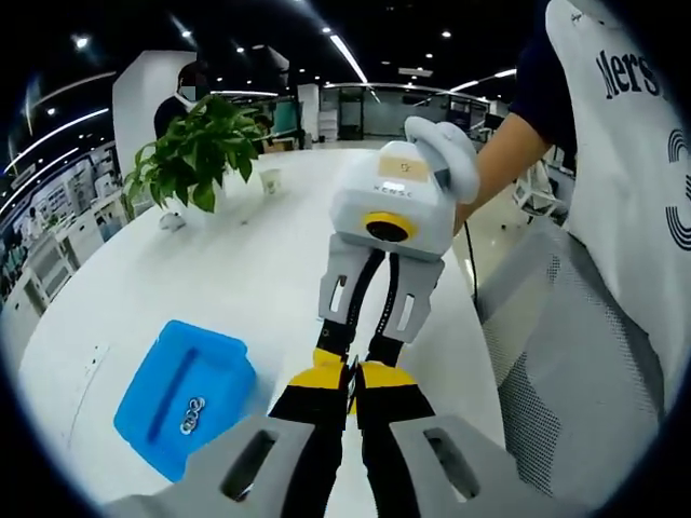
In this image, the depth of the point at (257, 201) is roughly 0.650 m.
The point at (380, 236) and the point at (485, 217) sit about 2.877 m from each other.
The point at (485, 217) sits 2.418 m from the camera.
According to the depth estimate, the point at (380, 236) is 0.123 m from the camera.
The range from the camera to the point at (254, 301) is 0.312 m.
